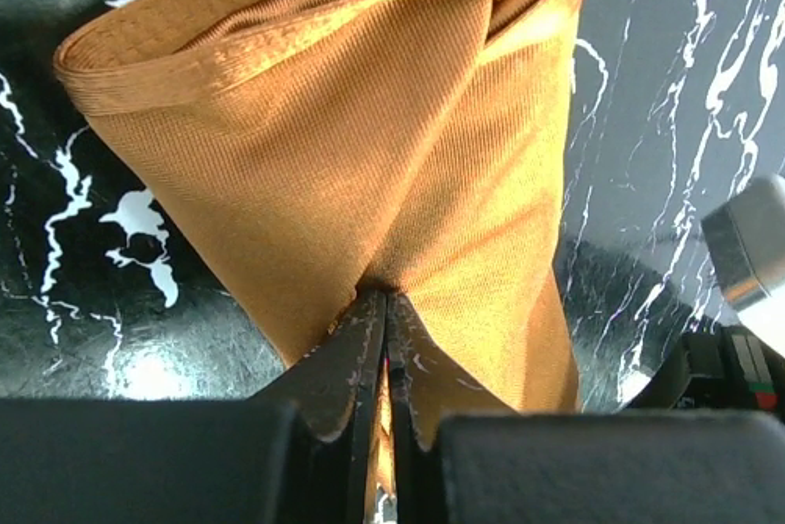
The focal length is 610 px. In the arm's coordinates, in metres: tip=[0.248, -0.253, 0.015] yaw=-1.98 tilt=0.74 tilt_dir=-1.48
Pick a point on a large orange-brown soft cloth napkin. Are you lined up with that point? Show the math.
Large orange-brown soft cloth napkin: pixel (338, 102)
Going straight down, the gripper lands at: (363, 288)
Gap right in the image ≈ -0.013 m
Gap up in the image ≈ 0.055 m
Image right, in the arm's axes = (cos(yaw), sin(yaw)) = (cos(-1.98), sin(-1.98)) = (-0.398, -0.917)
Image up, in the arm's axes = (-sin(yaw), cos(yaw)) = (0.917, -0.398)
Move = gap right × image right + gap up × image up = -0.013 × (-0.398, -0.917) + 0.055 × (0.917, -0.398) = (0.056, -0.010) m
Goal = tip + move = (0.248, -0.253) + (0.056, -0.010) = (0.304, -0.263) m
Length of the move = √(0.056² + (-0.010)²) = 0.057 m
Lined up (within 0.02 m)? 0.057 ≥ 0.02, so no
